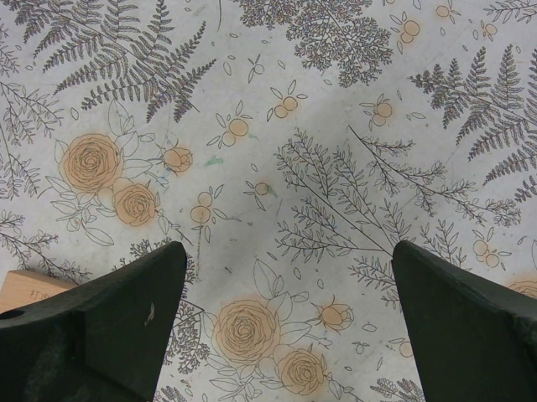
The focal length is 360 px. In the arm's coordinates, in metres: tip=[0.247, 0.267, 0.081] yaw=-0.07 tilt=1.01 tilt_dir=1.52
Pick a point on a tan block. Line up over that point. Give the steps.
Tan block: pixel (28, 286)
Going straight down, the gripper lands at: (294, 250)
Error right in the picture ~ -0.156 m
Error up in the picture ~ -0.021 m
Picture right, in the arm's axes = (cos(yaw), sin(yaw)) = (cos(-0.07), sin(-0.07)) = (0.998, -0.070)
Picture up, in the arm's axes = (-sin(yaw), cos(yaw)) = (0.070, 0.998)
Move = error right * picture right + error up * picture up = -0.156 * (0.998, -0.070) + (-0.021) * (0.070, 0.998) = (-0.157, -0.010) m
New position = tip + move = (0.247, 0.267) + (-0.157, -0.010) = (0.090, 0.257) m
Length of the move = sqrt((-0.157)**2 + (-0.010)**2) = 0.157 m
Already lined up (within 0.02 m)? 0.157 >= 0.02, so no
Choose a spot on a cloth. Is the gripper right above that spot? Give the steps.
Cloth: pixel (288, 133)
Going straight down, the gripper lands at: (294, 250)
Error right in the picture ~ -0.003 m
Error up in the picture ~ 0.075 m
Picture right, in the arm's axes = (cos(yaw), sin(yaw)) = (cos(-0.07), sin(-0.07)) = (0.998, -0.070)
Picture up, in the arm's axes = (-sin(yaw), cos(yaw)) = (0.070, 0.998)
Move = error right * picture right + error up * picture up = -0.003 * (0.998, -0.070) + 0.075 * (0.070, 0.998) = (0.002, 0.075) m
New position = tip + move = (0.247, 0.267) + (0.002, 0.075) = (0.249, 0.342) m
Length of the move = sqrt(0.002**2 + 0.075**2) = 0.075 m
Lined up (within 0.02 m)? 0.075 >= 0.02, so no
